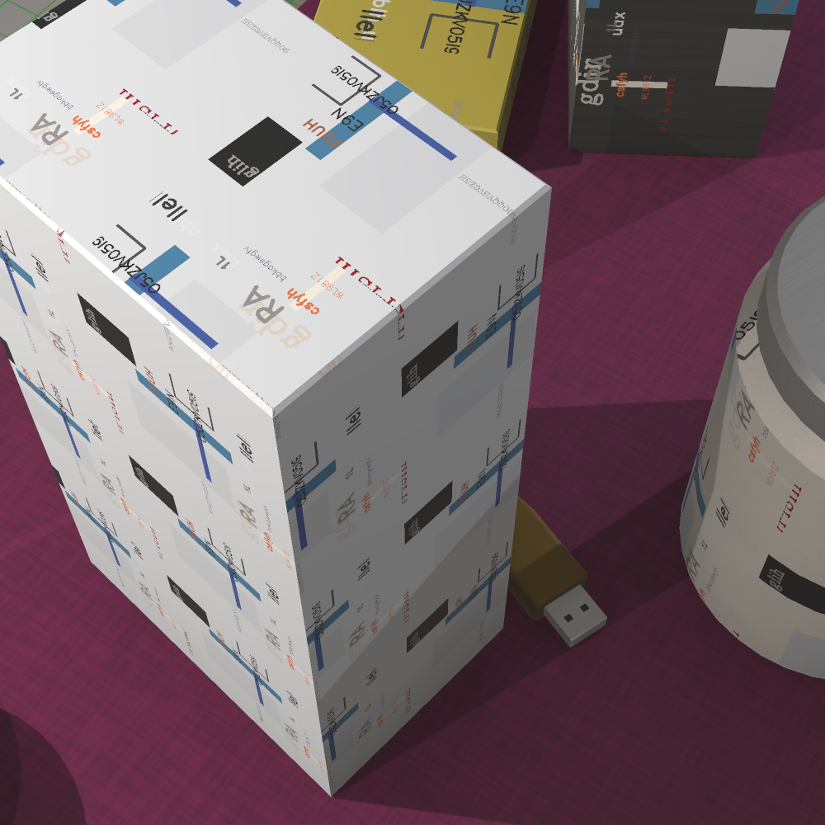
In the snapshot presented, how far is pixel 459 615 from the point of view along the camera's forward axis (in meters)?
0.360

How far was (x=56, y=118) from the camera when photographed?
25.8cm

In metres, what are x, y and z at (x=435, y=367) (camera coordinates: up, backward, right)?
(0.008, -0.259, 0.004)

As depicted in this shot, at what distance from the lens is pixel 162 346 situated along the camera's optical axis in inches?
9.53

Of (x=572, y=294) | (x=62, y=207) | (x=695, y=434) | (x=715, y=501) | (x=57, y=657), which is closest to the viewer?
(x=62, y=207)

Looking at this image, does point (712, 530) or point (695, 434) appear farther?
point (695, 434)

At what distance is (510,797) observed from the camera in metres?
0.373

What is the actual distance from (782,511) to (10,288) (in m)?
0.174

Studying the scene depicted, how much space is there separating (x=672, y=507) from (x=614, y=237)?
0.322ft

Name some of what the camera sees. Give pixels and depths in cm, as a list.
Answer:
- box [271, 350]: 23.1 cm

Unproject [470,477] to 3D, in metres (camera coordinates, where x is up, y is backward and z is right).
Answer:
(-0.013, -0.307, 0.012)

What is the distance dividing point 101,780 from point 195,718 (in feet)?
0.091

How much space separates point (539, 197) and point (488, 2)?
26.9 cm

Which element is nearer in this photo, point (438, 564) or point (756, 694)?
point (438, 564)

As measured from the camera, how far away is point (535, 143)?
49.3cm

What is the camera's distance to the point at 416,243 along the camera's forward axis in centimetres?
24.3

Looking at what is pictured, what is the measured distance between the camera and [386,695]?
356 millimetres

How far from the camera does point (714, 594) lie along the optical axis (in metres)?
0.387
